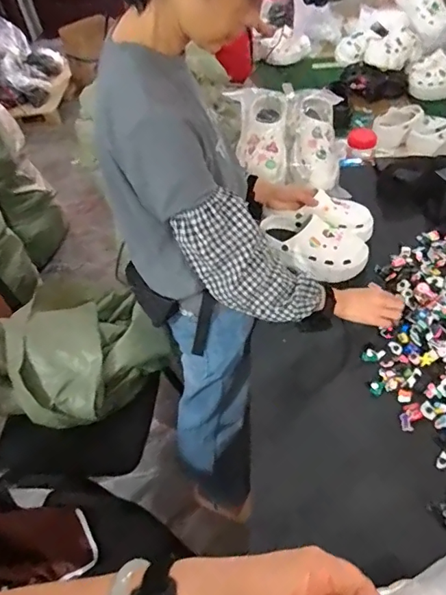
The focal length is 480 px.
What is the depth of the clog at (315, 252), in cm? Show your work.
Edges: (261, 223), (364, 269)
True size ≈ 25.3 cm
Size in pixels = √((364 − 261)² + (269 − 223)²) = 113 px
Distance = focal length × true size / size in pixels = 480 × 25.3 / 113 = 107.5 cm
